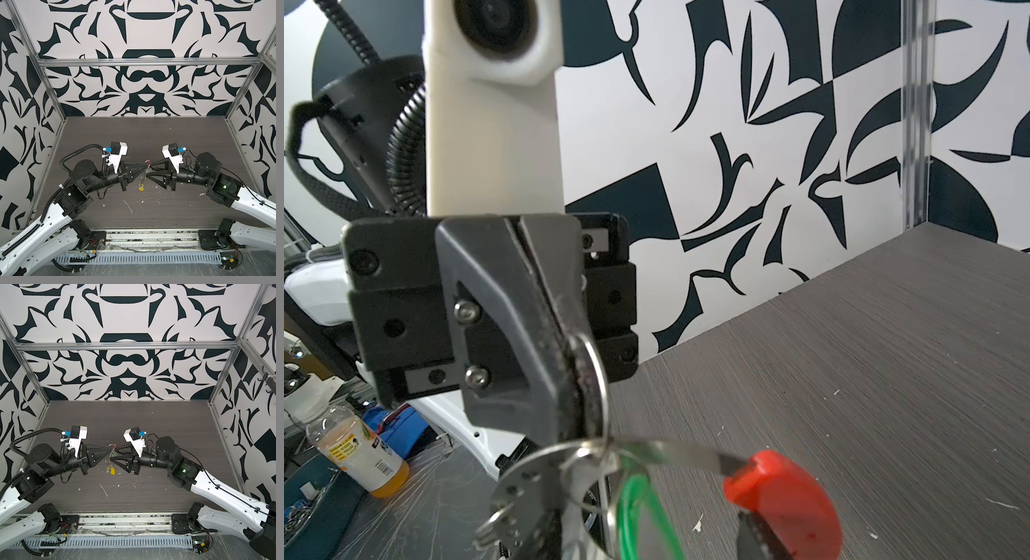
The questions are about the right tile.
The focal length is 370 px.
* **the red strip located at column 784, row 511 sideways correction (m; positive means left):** -0.034
